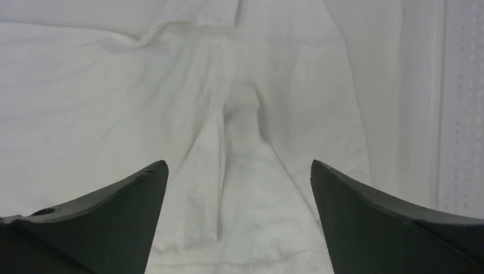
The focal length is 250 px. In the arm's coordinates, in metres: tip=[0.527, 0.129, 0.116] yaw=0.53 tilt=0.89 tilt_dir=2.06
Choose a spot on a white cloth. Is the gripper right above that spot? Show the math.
White cloth: at (226, 101)
Where the gripper would land: (234, 155)
Gap right in the image ≈ -0.008 m
Gap up in the image ≈ 0.055 m
Image right, in the arm's axes = (cos(yaw), sin(yaw)) = (cos(0.53), sin(0.53)) = (0.863, 0.506)
Image up, in the arm's axes = (-sin(yaw), cos(yaw)) = (-0.506, 0.863)
Move = gap right × image right + gap up × image up = -0.008 × (0.863, 0.506) + 0.055 × (-0.506, 0.863) = (-0.035, 0.043) m
New position = tip + move = (0.527, 0.129) + (-0.035, 0.043) = (0.492, 0.172) m
Length of the move = √((-0.035)² + 0.043²) = 0.055 m
Lined up (within 0.02 m)? 0.055 ≥ 0.02, so no
